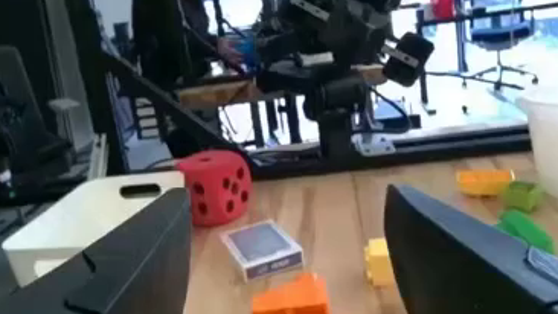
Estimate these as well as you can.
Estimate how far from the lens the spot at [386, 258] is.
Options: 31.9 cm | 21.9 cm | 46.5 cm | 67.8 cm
46.5 cm
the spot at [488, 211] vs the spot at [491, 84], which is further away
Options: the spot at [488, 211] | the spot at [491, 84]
the spot at [491, 84]
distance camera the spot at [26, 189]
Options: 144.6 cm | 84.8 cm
84.8 cm
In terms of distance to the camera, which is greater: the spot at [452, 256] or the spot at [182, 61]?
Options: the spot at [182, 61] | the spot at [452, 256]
the spot at [182, 61]
